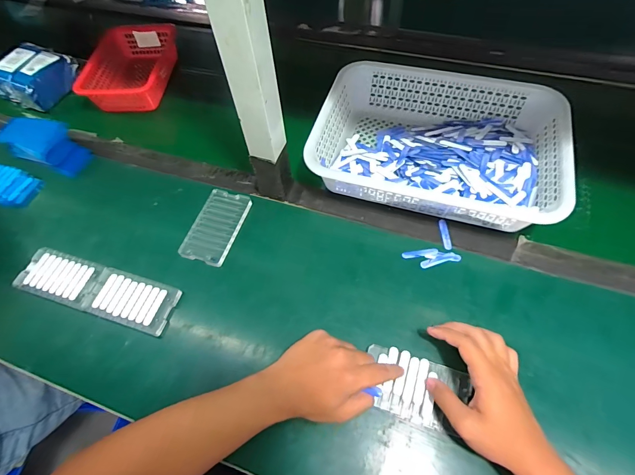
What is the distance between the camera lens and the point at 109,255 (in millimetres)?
532

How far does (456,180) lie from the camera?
504 mm

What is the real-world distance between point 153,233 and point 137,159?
0.176 metres

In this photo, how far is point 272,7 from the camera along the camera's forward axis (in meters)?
1.166

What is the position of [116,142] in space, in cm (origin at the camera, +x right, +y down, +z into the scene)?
(-37.7, -17.8, 63.8)

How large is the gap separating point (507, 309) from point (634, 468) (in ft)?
0.628

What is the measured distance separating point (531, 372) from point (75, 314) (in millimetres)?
596

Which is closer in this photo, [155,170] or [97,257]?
[97,257]

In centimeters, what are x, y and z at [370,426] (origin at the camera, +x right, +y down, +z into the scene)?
(6.0, 21.6, 38.8)

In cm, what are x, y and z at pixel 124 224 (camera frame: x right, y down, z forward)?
(-32.1, -2.1, 56.4)

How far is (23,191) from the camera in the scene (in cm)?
59.2

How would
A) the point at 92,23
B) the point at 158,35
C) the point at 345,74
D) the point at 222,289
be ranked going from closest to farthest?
the point at 222,289
the point at 345,74
the point at 158,35
the point at 92,23

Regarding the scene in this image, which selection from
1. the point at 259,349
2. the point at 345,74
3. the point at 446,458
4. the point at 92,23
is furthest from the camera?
the point at 92,23

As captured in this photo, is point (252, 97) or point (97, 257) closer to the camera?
point (252, 97)

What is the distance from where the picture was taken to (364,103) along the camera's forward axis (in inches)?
24.76

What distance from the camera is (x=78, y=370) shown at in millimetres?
434

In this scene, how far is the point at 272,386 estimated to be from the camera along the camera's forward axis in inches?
14.33

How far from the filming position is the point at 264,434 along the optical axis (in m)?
0.368

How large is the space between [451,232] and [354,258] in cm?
15.0

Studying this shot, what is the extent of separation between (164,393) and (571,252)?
58.4 centimetres

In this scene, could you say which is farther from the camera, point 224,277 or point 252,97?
point 224,277

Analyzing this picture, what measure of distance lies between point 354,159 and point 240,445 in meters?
0.440

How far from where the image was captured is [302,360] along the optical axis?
14.61 inches
